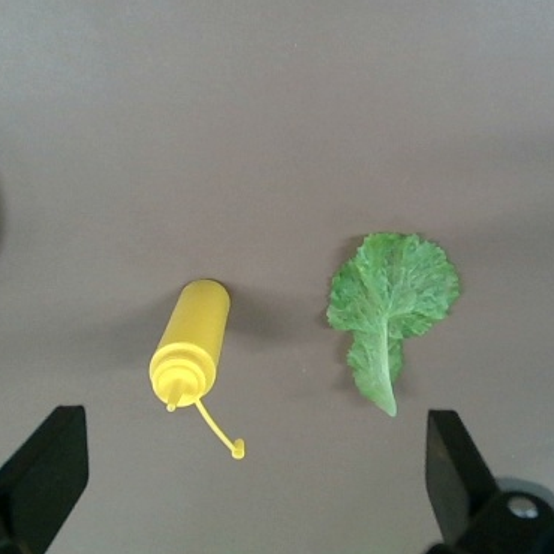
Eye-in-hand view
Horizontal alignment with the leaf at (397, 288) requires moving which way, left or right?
right

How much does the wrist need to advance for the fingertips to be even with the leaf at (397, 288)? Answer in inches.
approx. 14.2in

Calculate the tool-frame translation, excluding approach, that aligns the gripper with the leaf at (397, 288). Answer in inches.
right 4.1in and down 2.0in

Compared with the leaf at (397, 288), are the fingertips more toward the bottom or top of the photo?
bottom

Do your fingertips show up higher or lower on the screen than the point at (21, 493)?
higher

